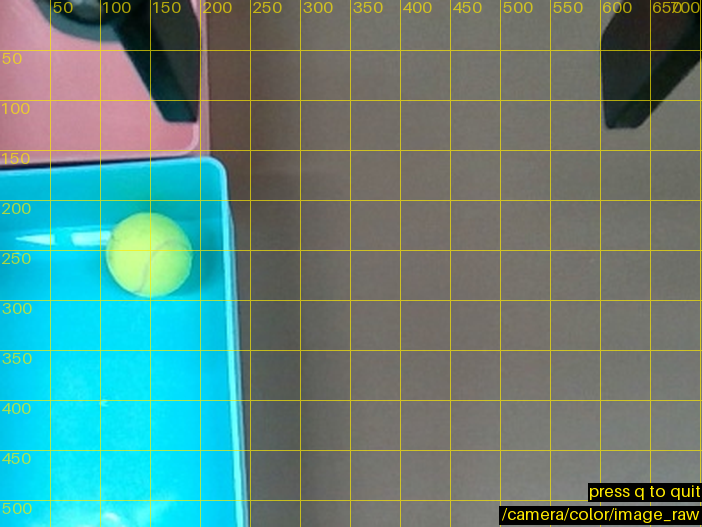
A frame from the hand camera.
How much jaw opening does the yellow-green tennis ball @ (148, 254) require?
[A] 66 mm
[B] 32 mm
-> A
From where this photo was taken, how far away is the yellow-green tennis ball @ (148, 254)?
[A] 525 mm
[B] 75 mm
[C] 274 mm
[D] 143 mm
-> A
